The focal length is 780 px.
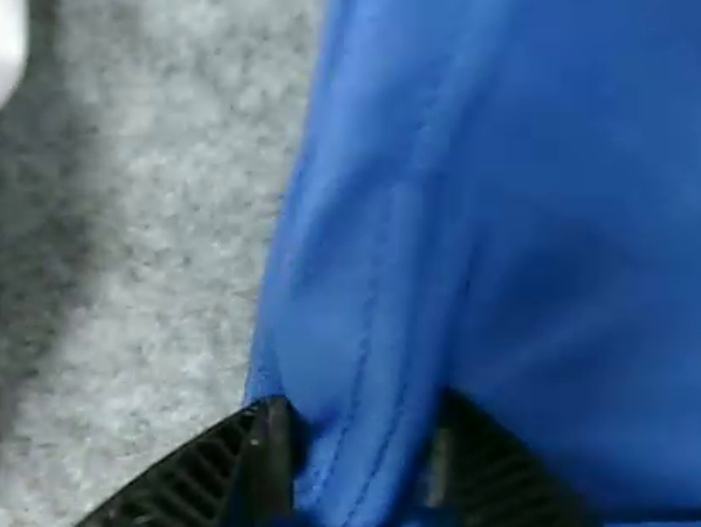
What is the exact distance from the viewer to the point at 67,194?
0.336 feet

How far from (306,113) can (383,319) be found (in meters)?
0.028

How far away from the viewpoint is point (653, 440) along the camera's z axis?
0.370 ft

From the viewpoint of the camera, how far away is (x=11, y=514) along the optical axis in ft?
0.407

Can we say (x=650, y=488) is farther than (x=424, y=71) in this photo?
Yes

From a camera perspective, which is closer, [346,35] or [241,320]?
[346,35]

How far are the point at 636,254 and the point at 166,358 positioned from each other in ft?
0.218

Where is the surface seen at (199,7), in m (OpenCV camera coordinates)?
(-0.018, -0.030, 0.093)

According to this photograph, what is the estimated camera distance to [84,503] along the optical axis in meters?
0.124

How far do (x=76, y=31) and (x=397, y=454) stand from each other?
0.070 metres

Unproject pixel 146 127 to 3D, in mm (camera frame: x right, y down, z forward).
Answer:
(-26, -17, 99)

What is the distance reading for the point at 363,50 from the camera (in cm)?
8.9

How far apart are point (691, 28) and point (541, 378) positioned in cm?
4.8

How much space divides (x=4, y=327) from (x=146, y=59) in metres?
0.045

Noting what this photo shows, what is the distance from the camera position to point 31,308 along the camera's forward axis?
0.109 metres

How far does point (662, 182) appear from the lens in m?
0.097

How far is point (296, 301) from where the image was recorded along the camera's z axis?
0.103 metres

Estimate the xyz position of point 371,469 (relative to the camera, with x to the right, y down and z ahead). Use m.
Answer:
(0.003, 0.030, 0.111)

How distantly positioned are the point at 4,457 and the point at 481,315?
7.7cm

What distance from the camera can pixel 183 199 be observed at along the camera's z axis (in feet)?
0.338
